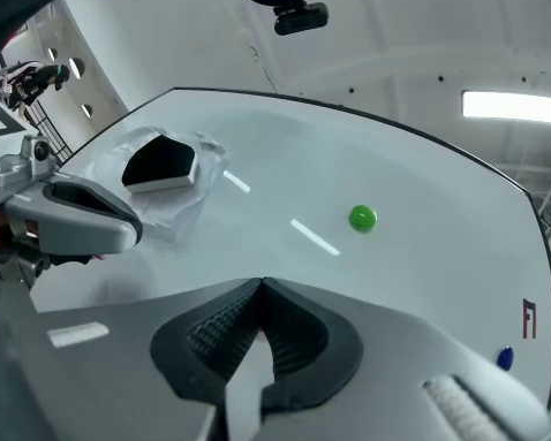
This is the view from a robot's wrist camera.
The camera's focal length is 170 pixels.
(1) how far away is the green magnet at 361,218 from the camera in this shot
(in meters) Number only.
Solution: 0.19
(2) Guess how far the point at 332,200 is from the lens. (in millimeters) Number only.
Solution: 206
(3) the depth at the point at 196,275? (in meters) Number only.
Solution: 0.16
